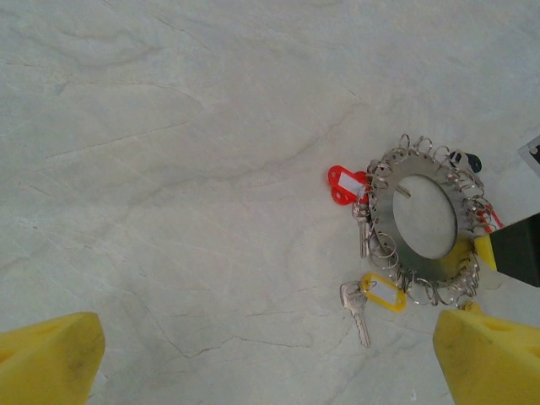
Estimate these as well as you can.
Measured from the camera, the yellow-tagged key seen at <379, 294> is 281 mm away.
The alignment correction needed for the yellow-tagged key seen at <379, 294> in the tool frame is 97 mm to the right and 120 mm down.
